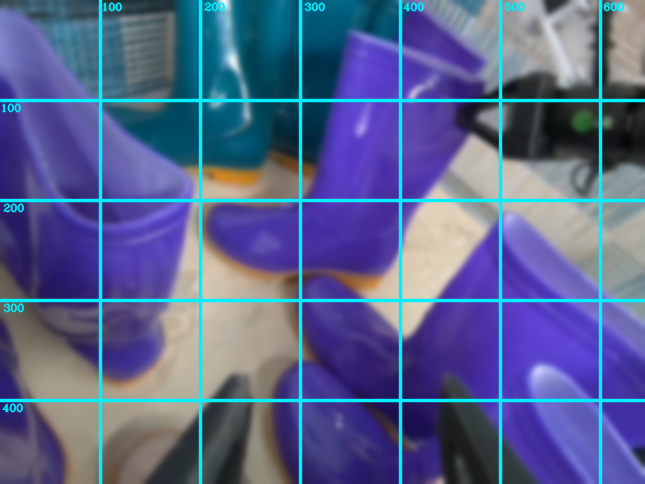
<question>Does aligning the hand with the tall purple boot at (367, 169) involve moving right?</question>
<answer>yep</answer>
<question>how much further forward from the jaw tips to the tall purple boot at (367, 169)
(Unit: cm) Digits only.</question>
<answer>29.7</answer>
